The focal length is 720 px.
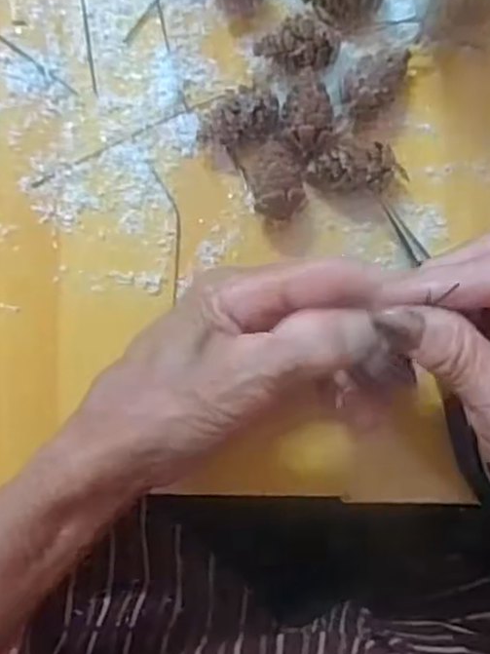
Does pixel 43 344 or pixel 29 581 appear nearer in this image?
pixel 29 581

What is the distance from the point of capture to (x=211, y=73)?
33.1 centimetres

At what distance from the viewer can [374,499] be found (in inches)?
12.43

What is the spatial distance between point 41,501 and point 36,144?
6.18 inches

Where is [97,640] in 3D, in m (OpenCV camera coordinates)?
(-0.079, 0.170, 0.382)

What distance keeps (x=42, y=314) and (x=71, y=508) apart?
0.312ft

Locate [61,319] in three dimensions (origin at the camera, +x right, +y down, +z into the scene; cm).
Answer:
(-7.9, -0.2, 32.1)

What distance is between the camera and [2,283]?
0.323 m

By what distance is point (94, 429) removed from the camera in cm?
25.4

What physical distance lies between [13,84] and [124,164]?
0.057m

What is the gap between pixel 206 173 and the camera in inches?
12.85

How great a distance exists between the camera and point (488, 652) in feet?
1.295

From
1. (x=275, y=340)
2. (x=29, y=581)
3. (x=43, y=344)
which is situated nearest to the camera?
(x=275, y=340)

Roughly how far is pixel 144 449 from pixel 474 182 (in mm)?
192

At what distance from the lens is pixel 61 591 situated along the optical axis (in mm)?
399

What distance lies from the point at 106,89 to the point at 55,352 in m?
0.116

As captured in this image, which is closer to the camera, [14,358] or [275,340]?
[275,340]

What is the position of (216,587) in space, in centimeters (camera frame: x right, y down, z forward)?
(-1.5, 14.3, 38.5)

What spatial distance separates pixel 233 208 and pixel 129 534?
0.186m

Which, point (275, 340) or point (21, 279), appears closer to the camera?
point (275, 340)

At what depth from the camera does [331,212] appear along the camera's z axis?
1.067 feet

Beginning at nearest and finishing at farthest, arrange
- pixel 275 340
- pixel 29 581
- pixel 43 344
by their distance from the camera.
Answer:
pixel 275 340 < pixel 29 581 < pixel 43 344

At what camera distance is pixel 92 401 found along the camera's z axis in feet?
0.852
